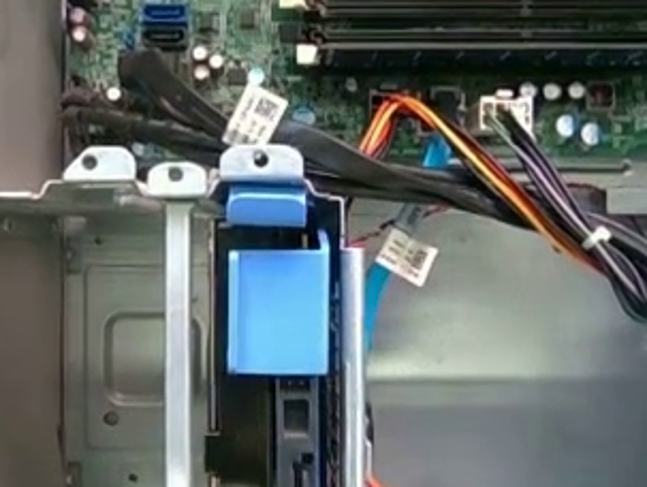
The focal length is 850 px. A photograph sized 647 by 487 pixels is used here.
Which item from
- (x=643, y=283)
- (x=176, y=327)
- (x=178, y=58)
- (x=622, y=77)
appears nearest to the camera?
(x=176, y=327)

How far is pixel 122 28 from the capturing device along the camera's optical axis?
314 mm

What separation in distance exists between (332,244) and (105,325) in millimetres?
166

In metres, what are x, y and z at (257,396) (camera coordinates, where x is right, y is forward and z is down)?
(-0.014, 0.182, 0.033)

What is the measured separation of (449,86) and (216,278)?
16.4cm

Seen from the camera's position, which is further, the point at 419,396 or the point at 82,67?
the point at 419,396

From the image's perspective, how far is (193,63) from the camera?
312 millimetres

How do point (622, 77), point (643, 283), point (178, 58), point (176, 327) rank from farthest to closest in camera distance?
point (622, 77) > point (178, 58) > point (643, 283) > point (176, 327)

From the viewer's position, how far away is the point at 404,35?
31.3 centimetres

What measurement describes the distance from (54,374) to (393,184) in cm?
14.6

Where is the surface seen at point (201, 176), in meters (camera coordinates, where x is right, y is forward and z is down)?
(-0.026, 0.176, -0.014)

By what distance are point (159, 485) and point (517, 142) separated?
188 mm

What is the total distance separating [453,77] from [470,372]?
0.12 meters

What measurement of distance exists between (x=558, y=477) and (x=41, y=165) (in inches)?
9.11

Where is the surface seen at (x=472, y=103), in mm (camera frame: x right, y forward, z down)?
(55, 316, -52)

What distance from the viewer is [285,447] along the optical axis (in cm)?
18.3

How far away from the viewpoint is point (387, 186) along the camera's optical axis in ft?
0.86

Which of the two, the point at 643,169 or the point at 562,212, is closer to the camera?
the point at 562,212

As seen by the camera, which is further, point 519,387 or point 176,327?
point 519,387

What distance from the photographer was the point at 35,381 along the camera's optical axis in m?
0.28

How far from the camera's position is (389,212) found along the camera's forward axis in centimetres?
28.2

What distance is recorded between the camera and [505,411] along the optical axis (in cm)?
34.2

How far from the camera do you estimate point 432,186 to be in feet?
0.86
